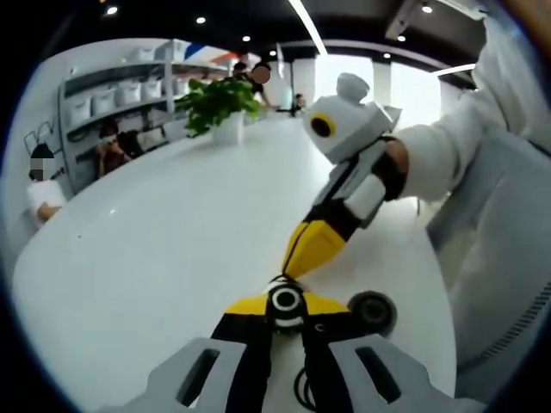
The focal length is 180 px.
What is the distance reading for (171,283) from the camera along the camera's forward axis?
0.148m

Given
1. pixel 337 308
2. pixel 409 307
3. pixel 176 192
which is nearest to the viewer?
pixel 337 308

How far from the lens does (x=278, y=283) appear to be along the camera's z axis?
0.432 feet

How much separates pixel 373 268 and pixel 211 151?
61.6 centimetres

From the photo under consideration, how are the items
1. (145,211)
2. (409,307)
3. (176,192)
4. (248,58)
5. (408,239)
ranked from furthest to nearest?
(248,58) > (176,192) > (145,211) > (408,239) > (409,307)

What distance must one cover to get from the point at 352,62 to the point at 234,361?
17.732 feet

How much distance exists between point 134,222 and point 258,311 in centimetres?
28.7

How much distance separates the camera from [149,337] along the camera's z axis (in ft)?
0.312

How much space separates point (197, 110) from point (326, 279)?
2.300 ft

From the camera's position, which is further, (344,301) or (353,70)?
(353,70)

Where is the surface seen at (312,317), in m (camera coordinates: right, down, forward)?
(0.016, 0.053, 0.081)

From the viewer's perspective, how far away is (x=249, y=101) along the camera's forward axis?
0.603 metres

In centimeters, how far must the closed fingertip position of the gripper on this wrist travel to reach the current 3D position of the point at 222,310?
5.8

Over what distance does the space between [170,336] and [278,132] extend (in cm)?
90.3

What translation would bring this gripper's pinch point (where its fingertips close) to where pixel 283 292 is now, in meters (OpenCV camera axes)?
(-0.002, -0.002, 0.003)

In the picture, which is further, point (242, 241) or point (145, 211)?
point (145, 211)

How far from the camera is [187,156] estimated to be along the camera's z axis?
58.6 cm

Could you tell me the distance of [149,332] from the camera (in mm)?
99

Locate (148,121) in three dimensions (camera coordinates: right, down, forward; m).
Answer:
(-1.920, -1.294, 1.890)

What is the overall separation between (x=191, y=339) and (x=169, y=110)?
243.9cm

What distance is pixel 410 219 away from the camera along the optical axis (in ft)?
0.721

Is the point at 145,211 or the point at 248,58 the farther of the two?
the point at 248,58

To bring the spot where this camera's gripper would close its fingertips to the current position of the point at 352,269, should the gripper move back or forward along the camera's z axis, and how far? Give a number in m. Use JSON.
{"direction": "forward", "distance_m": 0.045}

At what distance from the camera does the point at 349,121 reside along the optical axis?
0.450 feet

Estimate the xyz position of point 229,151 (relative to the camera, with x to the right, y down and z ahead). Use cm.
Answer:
(-17.2, -19.7, 56.7)

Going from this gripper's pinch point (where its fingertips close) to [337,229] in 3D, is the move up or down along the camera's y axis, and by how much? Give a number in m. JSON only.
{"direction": "up", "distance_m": 0.046}

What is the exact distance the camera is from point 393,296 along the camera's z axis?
128mm
